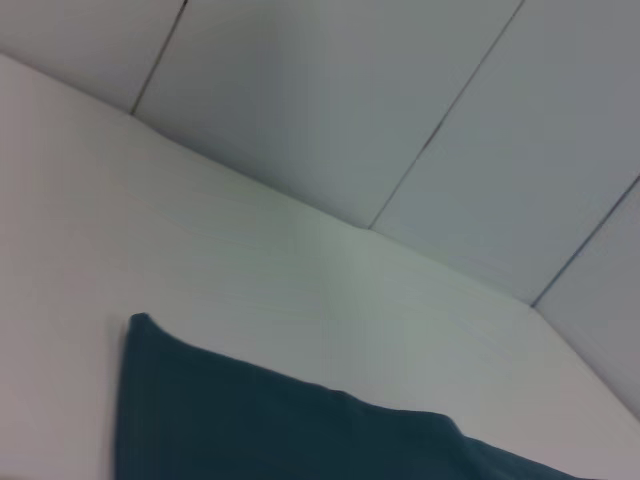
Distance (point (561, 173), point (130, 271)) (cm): 76.9
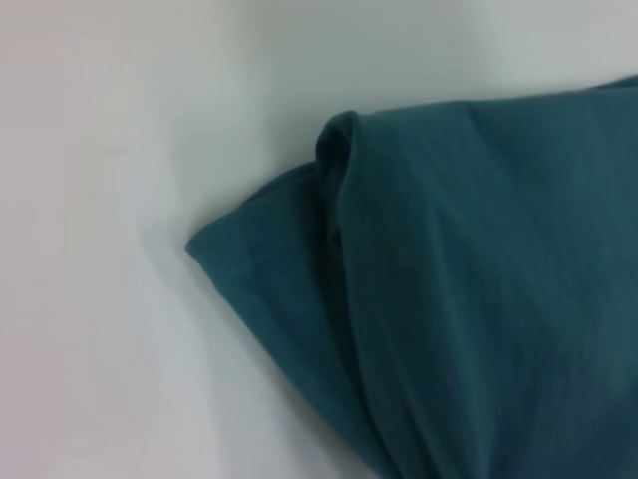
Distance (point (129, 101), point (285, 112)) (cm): 5.6
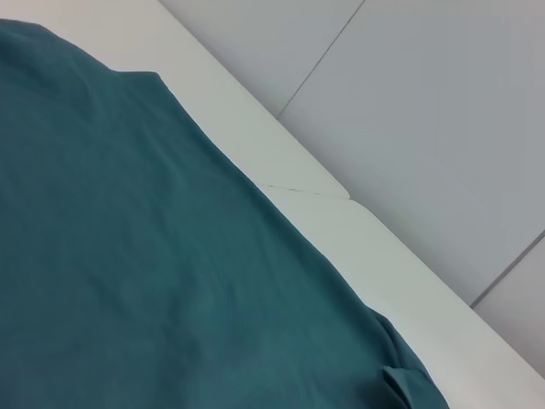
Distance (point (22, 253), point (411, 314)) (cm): 41.9
